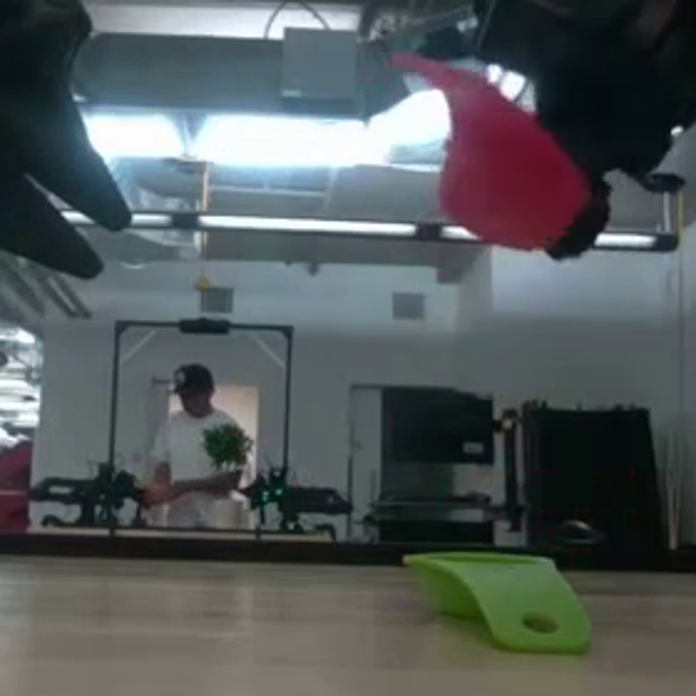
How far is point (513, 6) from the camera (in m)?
0.382
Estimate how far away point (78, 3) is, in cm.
34.2
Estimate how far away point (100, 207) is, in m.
0.300
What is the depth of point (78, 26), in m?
0.353
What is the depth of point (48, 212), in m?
0.331
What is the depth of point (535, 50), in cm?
39.7
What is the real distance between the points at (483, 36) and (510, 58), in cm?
1.8
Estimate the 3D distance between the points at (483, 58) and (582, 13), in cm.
5.6
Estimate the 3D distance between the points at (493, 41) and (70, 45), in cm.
20.6
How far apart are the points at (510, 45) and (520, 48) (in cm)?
0.5
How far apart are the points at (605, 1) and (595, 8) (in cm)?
0.5
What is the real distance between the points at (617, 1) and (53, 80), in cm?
25.3
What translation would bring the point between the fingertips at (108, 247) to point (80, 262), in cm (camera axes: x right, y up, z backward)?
-1.2, -0.4, -0.6
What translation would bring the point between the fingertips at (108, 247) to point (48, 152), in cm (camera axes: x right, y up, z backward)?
-1.5, 2.7, 2.9
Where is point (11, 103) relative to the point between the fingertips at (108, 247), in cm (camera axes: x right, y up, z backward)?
-2.6, 4.2, 3.6
